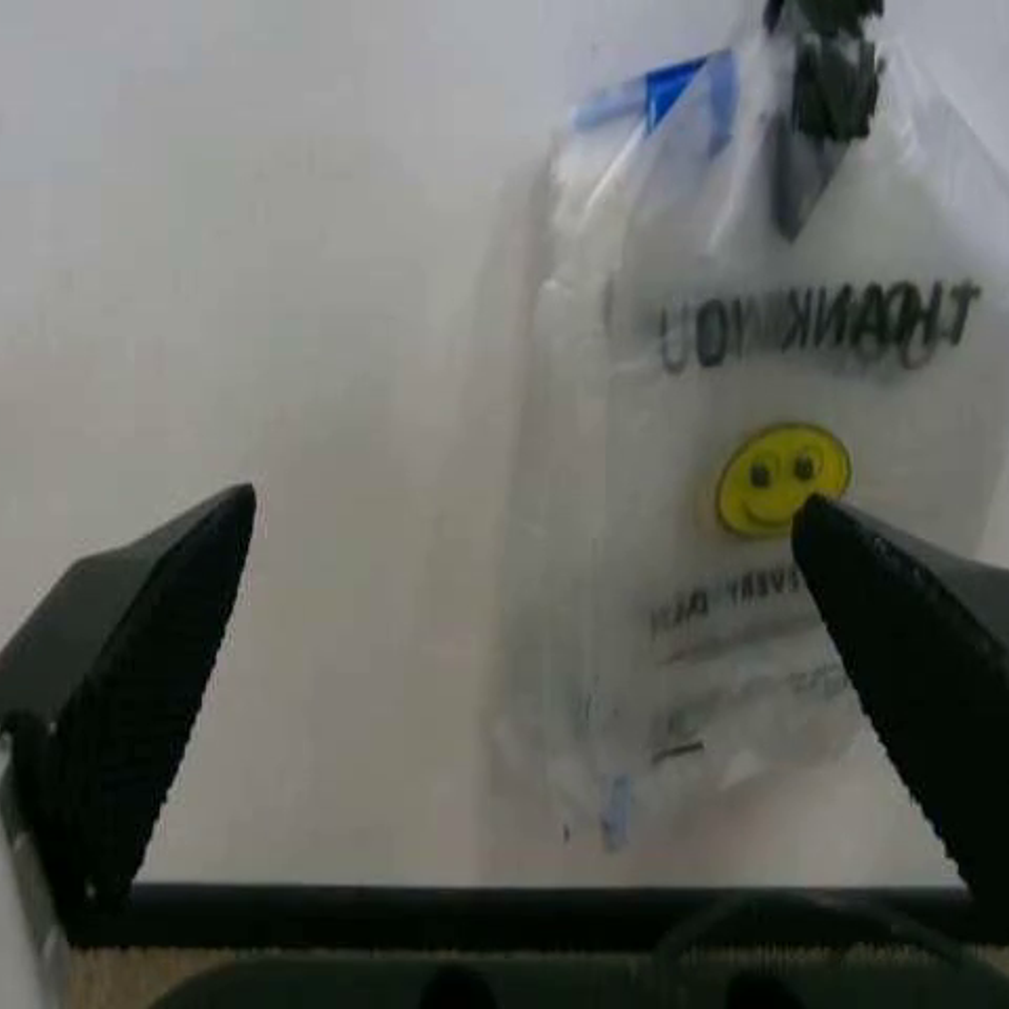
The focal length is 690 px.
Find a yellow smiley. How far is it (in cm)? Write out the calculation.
Position in the image: (787, 463)
Endpoints: (721, 518), (835, 439)
Size in pixels = √((835 − 721)² + (518 − 439)²) = 139 px
Actual size ≈ 9.6 cm
Depth = focal length × actual size ÷ size in pixels = 690 × 9.6 ÷ 139 = 47.7 cm
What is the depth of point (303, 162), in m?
0.424
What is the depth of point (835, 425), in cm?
47.3
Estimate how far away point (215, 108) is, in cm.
41.1
